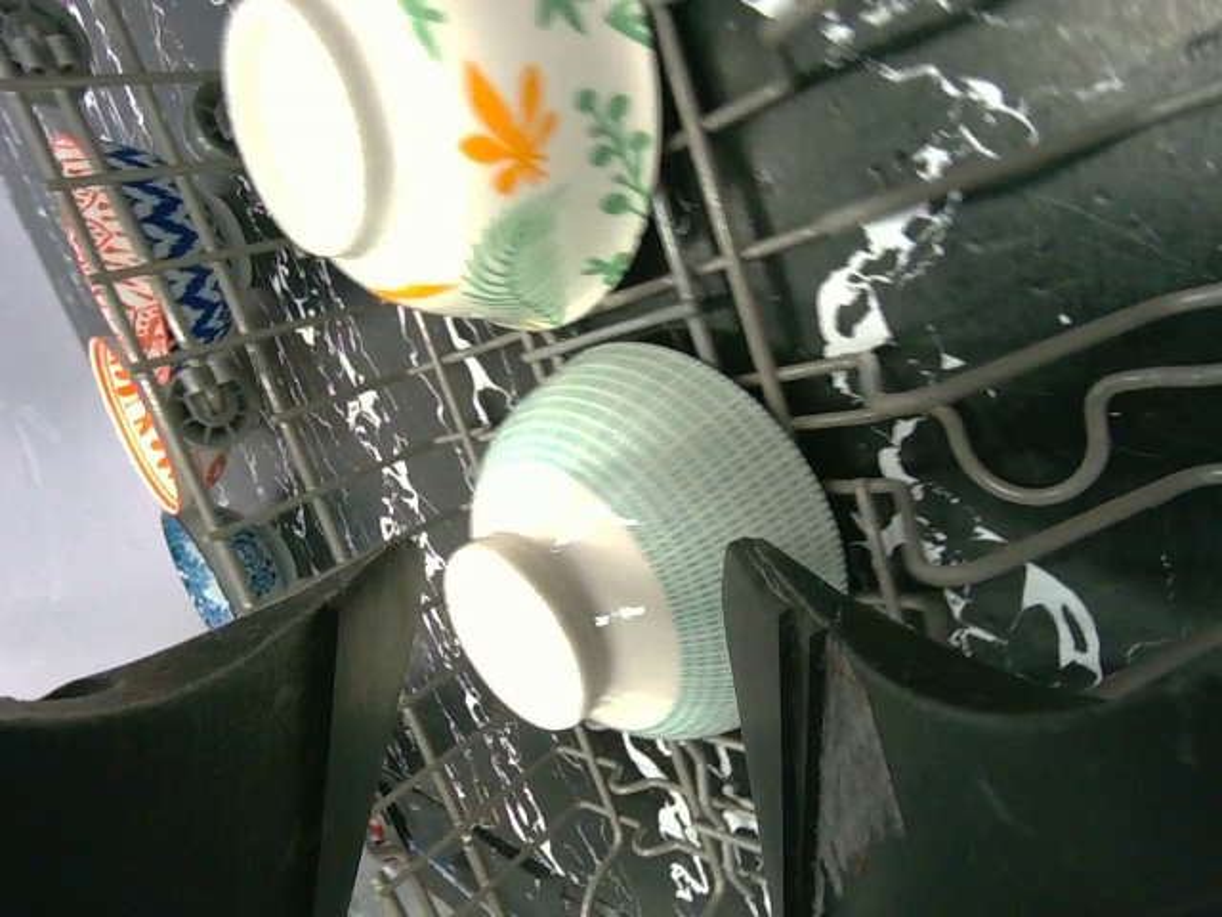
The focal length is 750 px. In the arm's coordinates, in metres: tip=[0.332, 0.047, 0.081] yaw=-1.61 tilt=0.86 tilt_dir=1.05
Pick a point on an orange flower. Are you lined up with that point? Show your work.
Orange flower: at (516, 144)
Going straight down, the gripper lands at: (622, 521)
Error right in the picture: about -0.040 m
Error up in the picture: about 0.069 m
Picture right, in the arm's axes = (cos(yaw), sin(yaw)) = (cos(-1.61), sin(-1.61)) = (-0.039, -0.999)
Picture up, in the arm's axes = (-sin(yaw), cos(yaw)) = (0.999, -0.039)
Move = error right * picture right + error up * picture up = -0.040 * (-0.039, -0.999) + 0.069 * (0.999, -0.039) = (0.070, 0.037) m
Target = tip + move = (0.332, 0.047) + (0.070, 0.037) = (0.402, 0.084) m
Length of the move = sqrt(0.070^2 + 0.037^2) = 0.079 m
Lined up (within 0.02 m)? 0.079 >= 0.02, so no
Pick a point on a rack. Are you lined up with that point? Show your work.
Rack: at (44, 75)
Going straight down, the gripper lands at: (622, 521)
Error right in the picture: about -0.225 m
Error up in the picture: about 0.076 m
Picture right, in the arm's axes = (cos(yaw), sin(yaw)) = (cos(-1.61), sin(-1.61)) = (-0.039, -0.999)
Picture up, in the arm's axes = (-sin(yaw), cos(yaw)) = (0.999, -0.039)
Move = error right * picture right + error up * picture up = -0.225 * (-0.039, -0.999) + 0.076 * (0.999, -0.039) = (0.085, 0.222) m
Target = tip + move = (0.332, 0.047) + (0.085, 0.222) = (0.417, 0.269) m
Length of the move = sqrt(0.085^2 + 0.222^2) = 0.238 m
Lined up (within 0.02 m)? 0.238 >= 0.02, so no
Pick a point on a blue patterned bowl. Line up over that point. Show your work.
Blue patterned bowl: at (260, 549)
Going straight down, the gripper lands at: (622, 521)
Error right in the picture: about -0.356 m
Error up in the picture: about -0.209 m
Picture right, in the arm's axes = (cos(yaw), sin(yaw)) = (cos(-1.61), sin(-1.61)) = (-0.039, -0.999)
Picture up, in the arm's axes = (-sin(yaw), cos(yaw)) = (0.999, -0.039)
Move = error right * picture right + error up * picture up = -0.356 * (-0.039, -0.999) + (-0.209) * (0.999, -0.039) = (-0.195, 0.364) m
Target = tip + move = (0.332, 0.047) + (-0.195, 0.364) = (0.137, 0.411) m
Length of the move = sqrt((-0.195)^2 + 0.364^2) = 0.413 m
Lined up before the move (within 0.02 m)? 0.413 >= 0.02, so no
